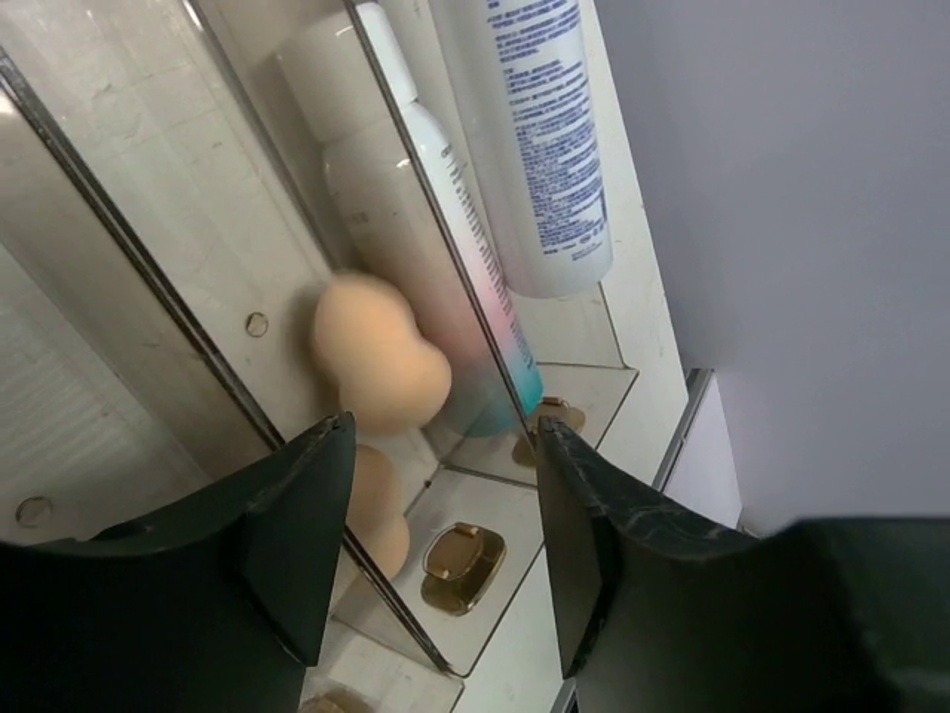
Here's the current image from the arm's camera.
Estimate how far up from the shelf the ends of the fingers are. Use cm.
7.9
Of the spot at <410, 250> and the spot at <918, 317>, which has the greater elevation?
spot at <918, 317>
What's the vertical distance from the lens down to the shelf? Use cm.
17.7
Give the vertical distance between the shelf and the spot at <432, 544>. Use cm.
2.2
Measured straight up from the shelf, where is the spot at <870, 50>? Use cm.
13.6
